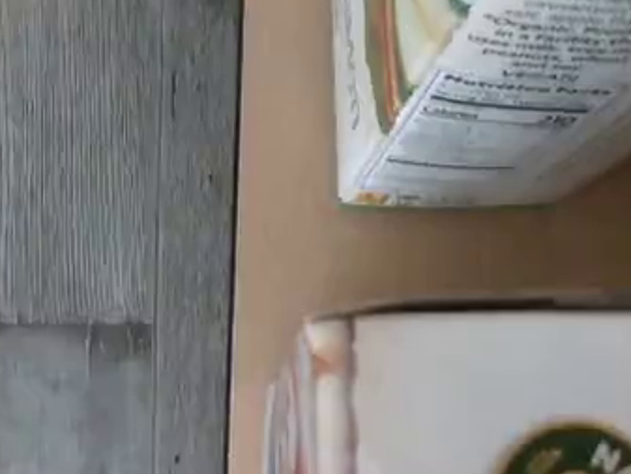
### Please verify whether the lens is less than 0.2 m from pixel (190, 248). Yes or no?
no

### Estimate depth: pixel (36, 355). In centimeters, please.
Roughly 39.0 cm from the viewpoint.

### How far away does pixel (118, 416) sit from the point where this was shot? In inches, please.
Roughly 15.3 in.

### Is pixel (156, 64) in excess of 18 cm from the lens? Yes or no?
yes

